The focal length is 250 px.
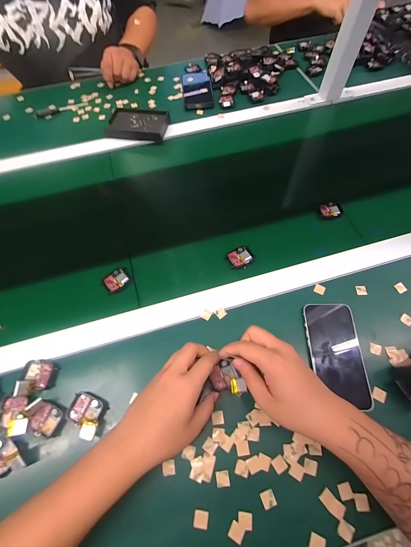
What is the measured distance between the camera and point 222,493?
300 mm

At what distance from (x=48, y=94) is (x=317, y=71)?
2.487 feet

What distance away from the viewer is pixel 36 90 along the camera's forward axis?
2.327 ft

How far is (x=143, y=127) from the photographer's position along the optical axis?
0.595m

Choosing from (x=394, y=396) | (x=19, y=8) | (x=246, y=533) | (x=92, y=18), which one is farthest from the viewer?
(x=92, y=18)

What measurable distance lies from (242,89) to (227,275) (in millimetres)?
552

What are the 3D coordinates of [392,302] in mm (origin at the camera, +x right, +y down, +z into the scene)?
(300, 46, 405)

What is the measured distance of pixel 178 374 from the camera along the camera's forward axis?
0.959ft

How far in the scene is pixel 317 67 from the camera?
0.720 meters

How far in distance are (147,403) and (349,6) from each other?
806 mm

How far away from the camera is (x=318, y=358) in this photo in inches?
14.02

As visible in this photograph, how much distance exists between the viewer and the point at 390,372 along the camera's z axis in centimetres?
35.9

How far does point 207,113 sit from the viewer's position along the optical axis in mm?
641

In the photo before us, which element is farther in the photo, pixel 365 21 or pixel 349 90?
pixel 349 90

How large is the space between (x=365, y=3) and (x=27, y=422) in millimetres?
918

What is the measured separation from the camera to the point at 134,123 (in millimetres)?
599

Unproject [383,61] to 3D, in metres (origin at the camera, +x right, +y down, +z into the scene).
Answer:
(0.497, -0.593, 0.708)

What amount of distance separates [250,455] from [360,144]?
76.9 centimetres

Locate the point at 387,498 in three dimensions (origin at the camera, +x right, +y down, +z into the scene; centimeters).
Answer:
(18.4, 22.7, 25.2)

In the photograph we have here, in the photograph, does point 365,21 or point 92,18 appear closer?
point 365,21

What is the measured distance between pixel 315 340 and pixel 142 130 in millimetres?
577

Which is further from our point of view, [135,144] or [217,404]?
[135,144]

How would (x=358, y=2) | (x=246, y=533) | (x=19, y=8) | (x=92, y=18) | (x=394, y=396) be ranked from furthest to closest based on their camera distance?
1. (x=92, y=18)
2. (x=19, y=8)
3. (x=358, y=2)
4. (x=394, y=396)
5. (x=246, y=533)
